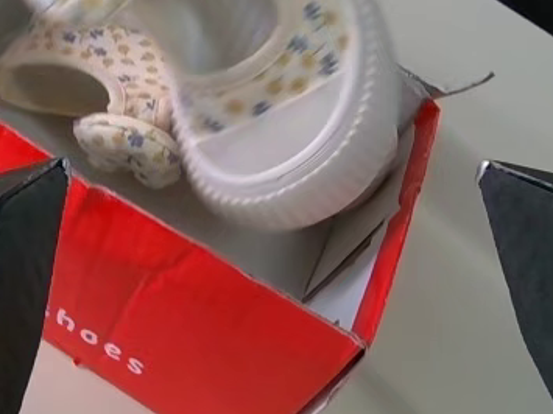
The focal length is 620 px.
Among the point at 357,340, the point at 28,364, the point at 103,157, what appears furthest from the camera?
the point at 103,157

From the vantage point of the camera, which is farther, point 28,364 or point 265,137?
point 265,137

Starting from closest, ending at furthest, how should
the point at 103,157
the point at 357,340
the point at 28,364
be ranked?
the point at 28,364
the point at 357,340
the point at 103,157

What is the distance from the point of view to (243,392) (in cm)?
17.7

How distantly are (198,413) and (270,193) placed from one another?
7.0 centimetres

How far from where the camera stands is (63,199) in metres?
0.099

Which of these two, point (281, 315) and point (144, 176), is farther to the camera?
point (144, 176)

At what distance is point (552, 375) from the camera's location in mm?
86

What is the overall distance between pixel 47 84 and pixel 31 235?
181mm

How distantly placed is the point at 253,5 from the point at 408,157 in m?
0.095

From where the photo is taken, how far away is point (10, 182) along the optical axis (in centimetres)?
8.3

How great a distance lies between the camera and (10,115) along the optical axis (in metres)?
0.248

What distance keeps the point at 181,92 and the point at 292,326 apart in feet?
0.282

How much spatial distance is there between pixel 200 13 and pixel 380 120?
0.064 m

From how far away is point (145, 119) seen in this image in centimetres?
22.9

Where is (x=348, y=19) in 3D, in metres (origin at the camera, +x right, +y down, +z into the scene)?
(0.021, -0.054, 0.175)

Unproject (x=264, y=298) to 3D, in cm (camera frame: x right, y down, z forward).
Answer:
(-0.3, 2.2, 15.2)

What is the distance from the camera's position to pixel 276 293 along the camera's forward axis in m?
0.150

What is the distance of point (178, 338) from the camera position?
0.173 metres

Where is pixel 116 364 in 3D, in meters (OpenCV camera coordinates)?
(-0.050, 0.049, 0.192)

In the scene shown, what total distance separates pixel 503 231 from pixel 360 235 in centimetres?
13.8

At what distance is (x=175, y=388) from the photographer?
7.40 inches
